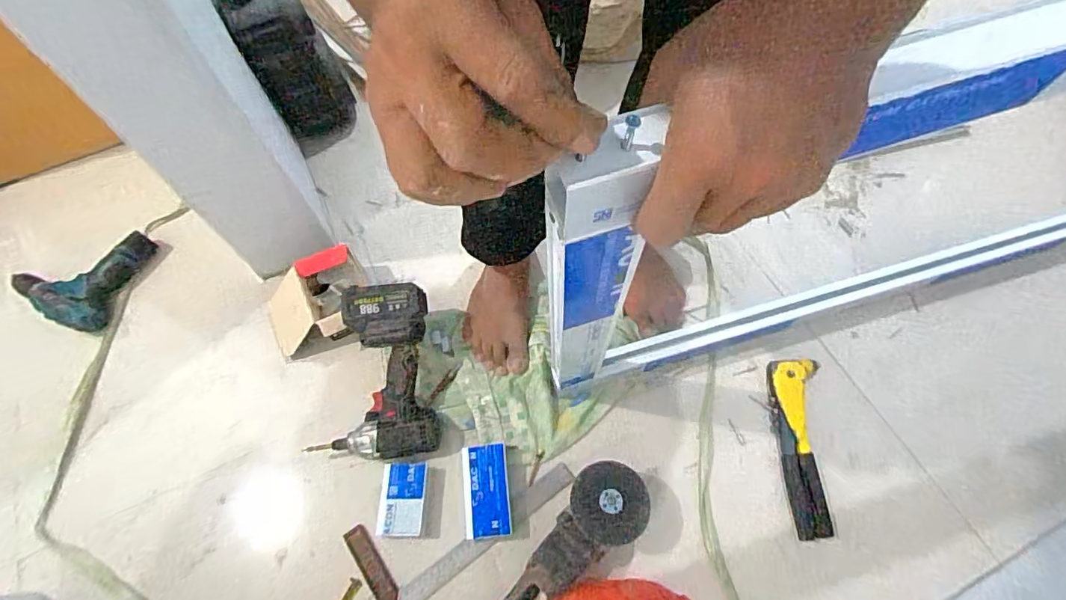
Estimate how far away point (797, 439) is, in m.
0.730
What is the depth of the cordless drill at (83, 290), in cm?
91.0
